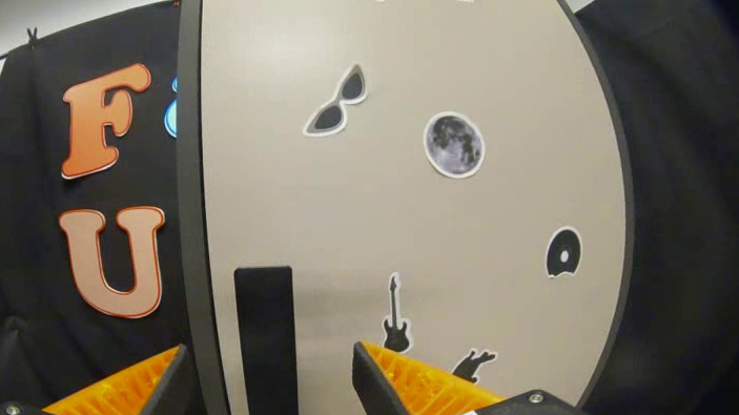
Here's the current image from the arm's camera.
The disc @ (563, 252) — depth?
about 25.2 centimeters

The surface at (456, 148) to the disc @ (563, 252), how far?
about 13.6 centimeters

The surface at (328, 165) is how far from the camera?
about 21.4 centimeters

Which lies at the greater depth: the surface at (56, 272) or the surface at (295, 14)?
the surface at (56, 272)

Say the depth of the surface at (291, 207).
about 21.0 centimeters

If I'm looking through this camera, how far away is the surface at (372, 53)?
about 22.1 centimeters

